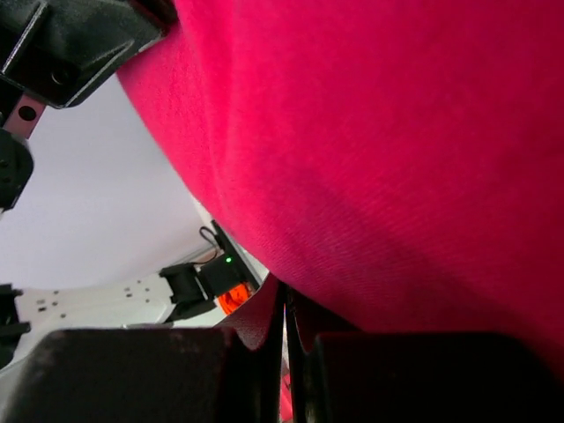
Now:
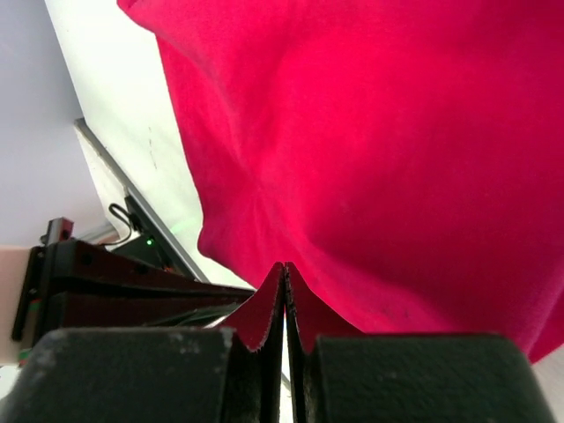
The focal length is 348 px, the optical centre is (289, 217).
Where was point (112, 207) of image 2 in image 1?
[201, 229]
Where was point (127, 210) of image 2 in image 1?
[214, 232]
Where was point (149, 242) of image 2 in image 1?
[228, 260]
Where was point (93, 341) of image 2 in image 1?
on the gripper
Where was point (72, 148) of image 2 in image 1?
[176, 181]
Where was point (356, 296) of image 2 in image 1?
hidden
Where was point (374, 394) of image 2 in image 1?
on the gripper
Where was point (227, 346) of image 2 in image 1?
on the gripper
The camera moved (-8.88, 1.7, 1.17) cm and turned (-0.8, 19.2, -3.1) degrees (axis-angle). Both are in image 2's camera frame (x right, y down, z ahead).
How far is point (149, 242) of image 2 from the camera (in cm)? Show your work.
In image 1: (228, 260)
Lens distortion: small
With the camera's turn undone = (228, 260) rotated by (0.8, -19.2, 3.1) degrees = (93, 253)
Shift in x = 93 - 149 = -56 px
Pixels from centre = 93 - 289 = -196 px
Depth = (focal length × move right - pixels from centre × move ahead) / shift = (348 × (-8.88) - (-196) × 1.17) / (-56) = (-3090.24 - (-229.32)) / (-56) = -2860.92 / (-56) = 51.1 cm
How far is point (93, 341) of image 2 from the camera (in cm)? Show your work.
In image 1: it moves with the camera, so can't triangulate
Depth ≈ 3.3 cm
